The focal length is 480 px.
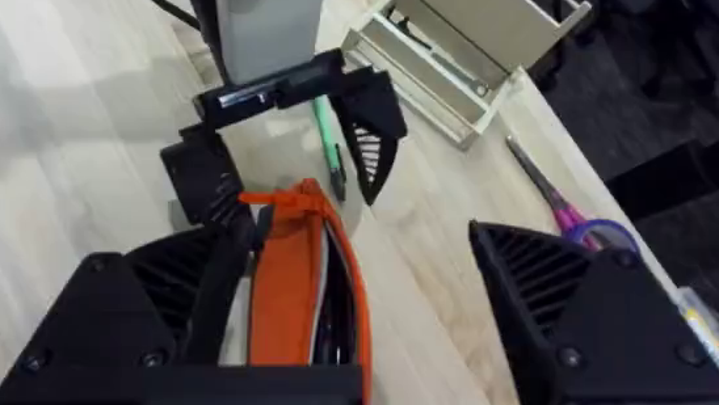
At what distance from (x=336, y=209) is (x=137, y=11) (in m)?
0.283

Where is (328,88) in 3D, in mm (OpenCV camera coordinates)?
(-21, -79, 329)

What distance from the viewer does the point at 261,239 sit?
40.8cm

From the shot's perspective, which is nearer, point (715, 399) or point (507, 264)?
point (715, 399)

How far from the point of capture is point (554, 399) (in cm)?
10.8

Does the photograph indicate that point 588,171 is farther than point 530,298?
Yes

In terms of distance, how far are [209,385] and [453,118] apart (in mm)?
493

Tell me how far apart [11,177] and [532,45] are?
52.4cm

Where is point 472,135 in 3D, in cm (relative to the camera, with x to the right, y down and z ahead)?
(12.6, -7.5, 53.1)

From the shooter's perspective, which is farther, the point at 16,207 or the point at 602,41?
the point at 602,41

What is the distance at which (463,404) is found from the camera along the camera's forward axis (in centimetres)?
45.5

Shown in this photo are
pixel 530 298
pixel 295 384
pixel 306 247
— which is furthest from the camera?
pixel 306 247

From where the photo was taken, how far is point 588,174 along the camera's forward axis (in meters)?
0.622

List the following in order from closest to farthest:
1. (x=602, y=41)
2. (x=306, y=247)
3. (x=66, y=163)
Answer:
(x=306, y=247) → (x=66, y=163) → (x=602, y=41)

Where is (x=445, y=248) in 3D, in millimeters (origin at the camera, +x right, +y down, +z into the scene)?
(90, 48, 506)

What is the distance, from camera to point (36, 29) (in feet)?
1.419

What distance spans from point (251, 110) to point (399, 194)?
0.746ft

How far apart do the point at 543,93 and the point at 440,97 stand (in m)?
1.573

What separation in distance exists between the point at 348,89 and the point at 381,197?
180 mm

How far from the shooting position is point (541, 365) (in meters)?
0.115

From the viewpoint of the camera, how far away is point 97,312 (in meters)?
0.125

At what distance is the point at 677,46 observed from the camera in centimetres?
243.0

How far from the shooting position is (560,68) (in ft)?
6.680
